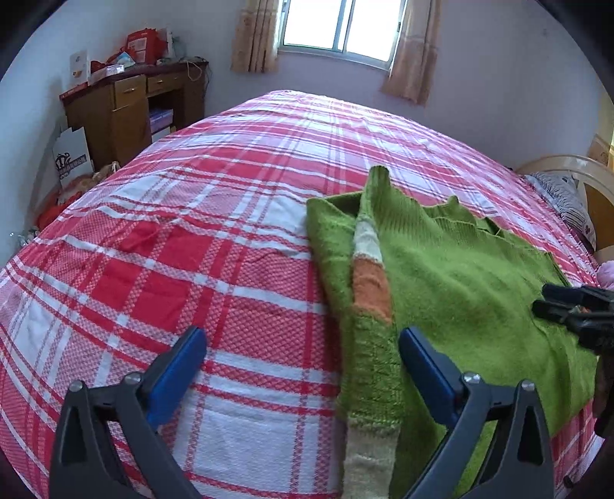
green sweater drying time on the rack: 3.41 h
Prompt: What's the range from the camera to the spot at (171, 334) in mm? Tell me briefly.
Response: The spot at (171, 334) sits about 104 millimeters away.

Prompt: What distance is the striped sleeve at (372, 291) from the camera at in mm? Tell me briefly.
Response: 113 millimeters, roughly.

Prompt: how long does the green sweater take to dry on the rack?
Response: It takes 3.41 h to dry on the rack.

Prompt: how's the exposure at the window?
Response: The window is blown out to nearly white.

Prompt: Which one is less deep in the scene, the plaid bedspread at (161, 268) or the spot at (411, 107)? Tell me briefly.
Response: The nearer one is the plaid bedspread at (161, 268).

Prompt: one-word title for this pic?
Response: Bedroom

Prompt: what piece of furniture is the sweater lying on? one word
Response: Bed

